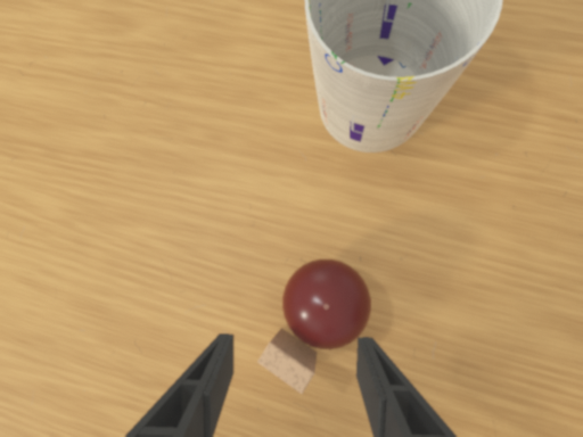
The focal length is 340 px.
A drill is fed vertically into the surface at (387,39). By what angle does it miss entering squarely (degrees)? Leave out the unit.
87
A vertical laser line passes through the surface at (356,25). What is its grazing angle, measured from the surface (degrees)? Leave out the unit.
3
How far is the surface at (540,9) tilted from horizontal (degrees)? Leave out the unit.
0
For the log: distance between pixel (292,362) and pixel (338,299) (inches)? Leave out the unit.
1.7
